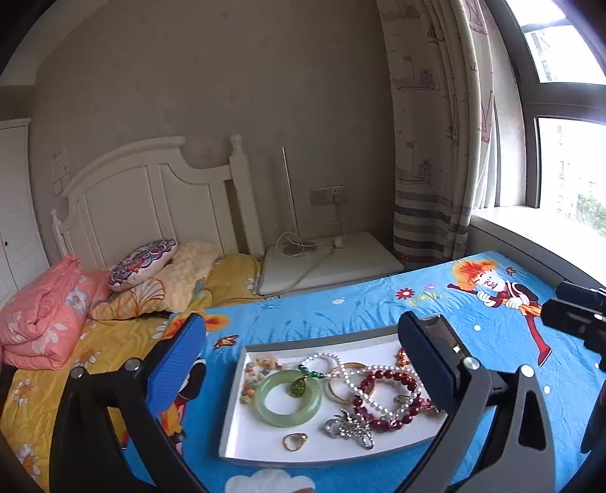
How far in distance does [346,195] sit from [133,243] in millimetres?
1174

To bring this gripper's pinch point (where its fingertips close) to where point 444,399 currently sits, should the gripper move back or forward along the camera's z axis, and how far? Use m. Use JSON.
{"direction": "back", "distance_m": 0.073}

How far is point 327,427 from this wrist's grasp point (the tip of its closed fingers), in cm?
16.7

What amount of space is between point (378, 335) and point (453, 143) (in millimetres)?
676

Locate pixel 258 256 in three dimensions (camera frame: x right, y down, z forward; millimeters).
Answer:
(-209, 36, 1115)

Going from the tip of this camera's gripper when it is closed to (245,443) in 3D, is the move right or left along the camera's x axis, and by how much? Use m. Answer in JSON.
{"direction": "left", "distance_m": 0.061}

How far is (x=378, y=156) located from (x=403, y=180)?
0.948 feet

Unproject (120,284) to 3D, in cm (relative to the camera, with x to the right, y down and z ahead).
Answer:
(-72.8, 13.9, 72.2)

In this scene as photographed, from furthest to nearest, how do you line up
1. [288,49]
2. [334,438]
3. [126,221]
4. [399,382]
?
[126,221] → [288,49] → [399,382] → [334,438]

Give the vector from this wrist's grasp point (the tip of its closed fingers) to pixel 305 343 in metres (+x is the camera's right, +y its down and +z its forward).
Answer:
(0.005, 0.093, 0.170)

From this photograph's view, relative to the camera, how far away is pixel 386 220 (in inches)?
45.50

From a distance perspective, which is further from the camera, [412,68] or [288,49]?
[288,49]

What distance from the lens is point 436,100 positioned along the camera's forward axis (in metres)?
0.601

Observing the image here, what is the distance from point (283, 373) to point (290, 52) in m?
1.229

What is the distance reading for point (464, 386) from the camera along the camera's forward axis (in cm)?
5.5

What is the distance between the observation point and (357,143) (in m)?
1.010

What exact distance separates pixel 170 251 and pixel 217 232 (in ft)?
0.866

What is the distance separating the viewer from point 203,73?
2.690 feet

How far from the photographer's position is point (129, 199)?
3.167 feet

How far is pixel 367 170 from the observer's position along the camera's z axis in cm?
105.9

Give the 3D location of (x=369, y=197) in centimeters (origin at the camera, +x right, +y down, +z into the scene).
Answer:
(33.7, -25.9, 110.9)

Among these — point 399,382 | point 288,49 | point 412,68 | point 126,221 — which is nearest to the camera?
point 399,382

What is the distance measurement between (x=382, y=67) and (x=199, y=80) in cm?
90.7

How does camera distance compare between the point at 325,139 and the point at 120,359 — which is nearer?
the point at 120,359

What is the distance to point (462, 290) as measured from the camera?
369 millimetres

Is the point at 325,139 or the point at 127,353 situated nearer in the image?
the point at 127,353

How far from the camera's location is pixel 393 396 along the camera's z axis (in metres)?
0.219
